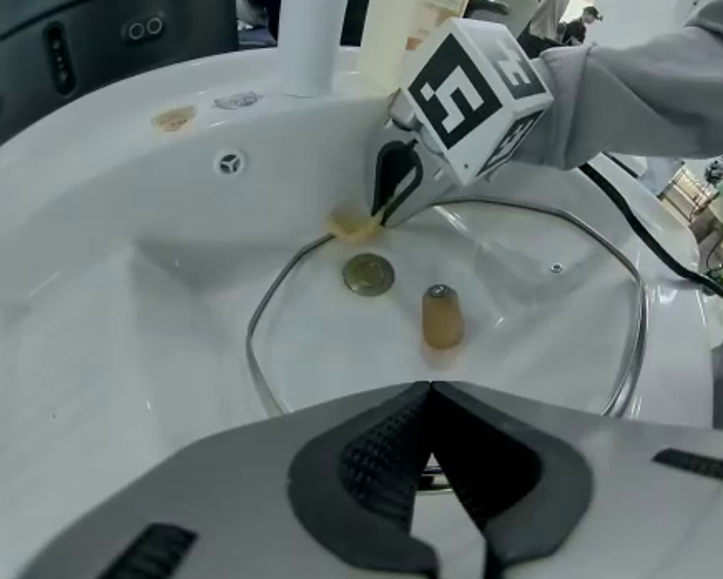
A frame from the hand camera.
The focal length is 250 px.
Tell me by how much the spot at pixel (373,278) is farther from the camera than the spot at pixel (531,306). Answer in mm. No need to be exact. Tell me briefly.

Close to 65 millimeters.

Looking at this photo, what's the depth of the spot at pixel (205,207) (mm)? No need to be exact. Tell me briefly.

It's about 200 millimeters away.

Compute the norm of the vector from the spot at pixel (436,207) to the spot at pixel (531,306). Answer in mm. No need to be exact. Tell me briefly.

approx 191 millimeters

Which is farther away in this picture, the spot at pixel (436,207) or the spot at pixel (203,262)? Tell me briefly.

It's the spot at pixel (436,207).

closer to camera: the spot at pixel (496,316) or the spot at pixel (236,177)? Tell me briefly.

Closer: the spot at pixel (236,177)

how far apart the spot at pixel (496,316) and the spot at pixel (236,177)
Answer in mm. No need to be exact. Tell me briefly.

Estimated: 286 millimeters.

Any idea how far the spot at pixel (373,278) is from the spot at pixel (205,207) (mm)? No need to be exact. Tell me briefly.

Roughly 183 millimeters.

